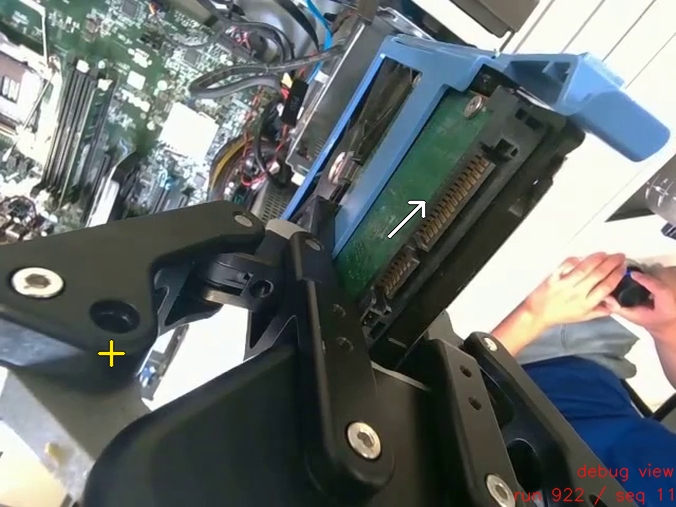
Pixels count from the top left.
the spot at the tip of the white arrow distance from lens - 103 mm
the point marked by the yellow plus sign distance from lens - 63 mm
